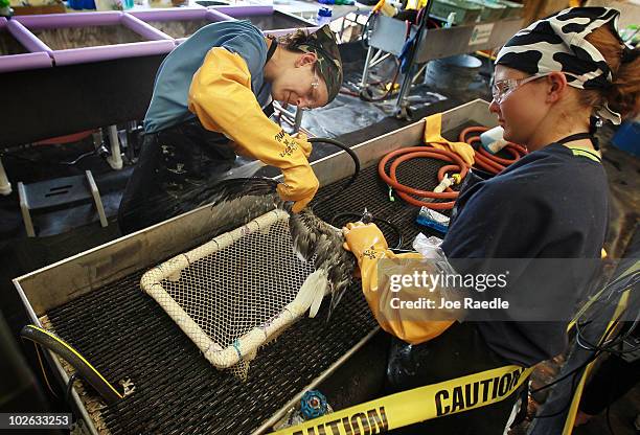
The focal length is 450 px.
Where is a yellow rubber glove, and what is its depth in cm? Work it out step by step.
Location: (249, 122)
Endpoints: (201, 66), (312, 198)
Size in the image = sqrt((312 - 201)^2 + (198 - 66)^2) = 172 px
Real size: about 50.7 cm
Depth = focal length * real size / size in the image = 450 * 50.7 / 172 = 132.6 cm
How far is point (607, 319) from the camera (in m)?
1.513
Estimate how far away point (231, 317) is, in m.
1.290
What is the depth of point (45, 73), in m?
1.969
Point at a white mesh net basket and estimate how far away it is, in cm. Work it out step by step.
Location: (238, 291)
Endpoints: (169, 314), (312, 261)
Size in the image = sqrt((312 - 169)^2 + (314 - 261)^2) = 153 px
Real size: about 45.4 cm
Depth = focal length * real size / size in the image = 450 * 45.4 / 153 = 133.5 cm
